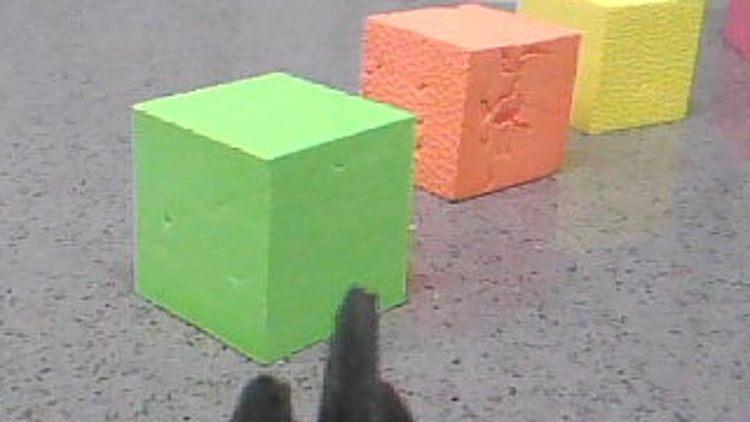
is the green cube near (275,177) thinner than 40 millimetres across no
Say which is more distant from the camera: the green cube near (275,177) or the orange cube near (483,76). the orange cube
